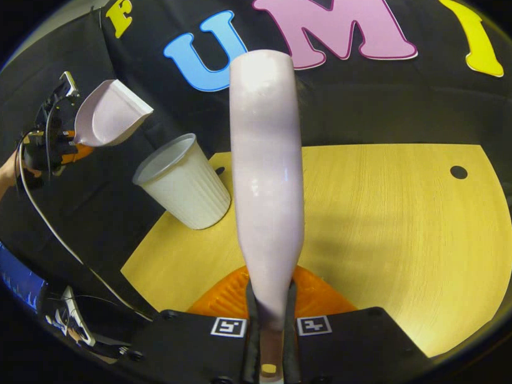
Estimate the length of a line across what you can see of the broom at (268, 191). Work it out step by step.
Physical span: about 3.4 cm
Edge pixels: (234, 193), (303, 190)
Apparent span = sqrt((303 - 234)^2 + (193 - 190)^2) = 69 px
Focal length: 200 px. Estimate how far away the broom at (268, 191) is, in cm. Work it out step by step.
Distance = focal length * physical span / apparent span = 200 * 3.4 / 69 = 9.9 cm
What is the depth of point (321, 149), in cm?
61.5
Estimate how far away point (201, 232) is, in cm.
51.3
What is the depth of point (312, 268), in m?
0.323
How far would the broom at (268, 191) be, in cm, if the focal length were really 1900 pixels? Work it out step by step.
Distance = focal length * physical span / apparent span = 1900 * 3.4 / 69 = 93.6 cm
